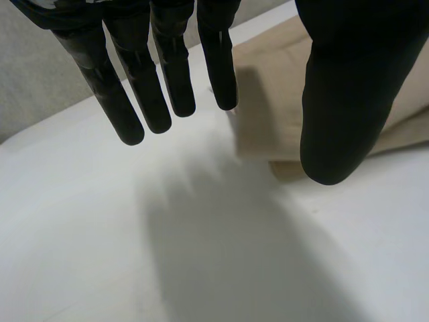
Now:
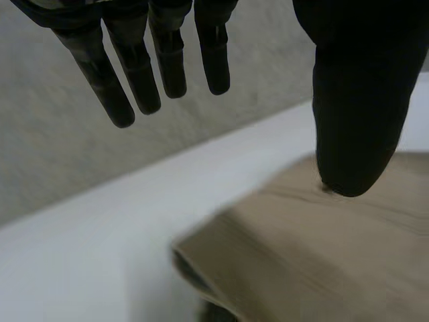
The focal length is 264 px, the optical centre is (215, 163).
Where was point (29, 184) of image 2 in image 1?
[67, 74]
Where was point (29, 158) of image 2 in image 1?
[61, 46]
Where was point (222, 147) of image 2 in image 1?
[254, 27]
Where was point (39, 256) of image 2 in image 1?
[90, 130]
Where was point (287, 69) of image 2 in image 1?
out of view
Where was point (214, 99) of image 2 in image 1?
out of view
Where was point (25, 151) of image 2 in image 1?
[56, 38]
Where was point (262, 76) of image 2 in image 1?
out of view
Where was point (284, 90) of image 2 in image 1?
out of view
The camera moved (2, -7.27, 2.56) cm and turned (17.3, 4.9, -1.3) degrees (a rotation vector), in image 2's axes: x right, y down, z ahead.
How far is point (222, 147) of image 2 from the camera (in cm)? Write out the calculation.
Match in image 1: (254, 27)
Lens distortion: small
Without the rotation = (254, 27) rotated by (-17.3, -4.9, 1.3) degrees = (230, 118)
Parallax in y = 118 - 147 = -29 px
Pixels from centre = 118 - 163 = -45 px
Depth = (focal length * move down - pixels from centre * move ahead) / parallax = (264 * (-7.27) - (-45) * 2.56) / (-29) = (-1919.28 - (-115.2)) / (-29) = -1804.08 / (-29) = 62.2 cm
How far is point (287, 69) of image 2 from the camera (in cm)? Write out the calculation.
Match in image 1: out of view, so can't triangulate
Depth by eye: about 72.7 cm
